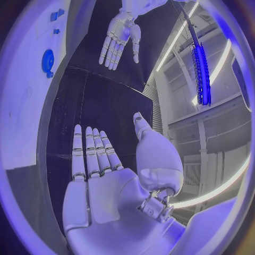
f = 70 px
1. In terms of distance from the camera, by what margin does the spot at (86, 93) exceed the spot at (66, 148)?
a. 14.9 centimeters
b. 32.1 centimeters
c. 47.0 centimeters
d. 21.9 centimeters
a. 14.9 centimeters
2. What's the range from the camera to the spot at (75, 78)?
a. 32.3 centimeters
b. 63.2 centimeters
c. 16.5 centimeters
b. 63.2 centimeters
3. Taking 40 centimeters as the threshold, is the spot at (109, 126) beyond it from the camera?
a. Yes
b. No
a. Yes
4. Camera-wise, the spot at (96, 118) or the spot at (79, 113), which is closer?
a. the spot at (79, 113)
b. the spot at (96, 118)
a. the spot at (79, 113)
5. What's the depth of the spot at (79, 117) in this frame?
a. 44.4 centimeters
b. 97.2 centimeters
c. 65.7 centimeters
c. 65.7 centimeters
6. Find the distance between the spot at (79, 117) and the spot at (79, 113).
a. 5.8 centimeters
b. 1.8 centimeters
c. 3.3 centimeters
c. 3.3 centimeters
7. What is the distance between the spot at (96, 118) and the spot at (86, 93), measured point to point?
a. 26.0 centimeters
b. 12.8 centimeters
a. 26.0 centimeters
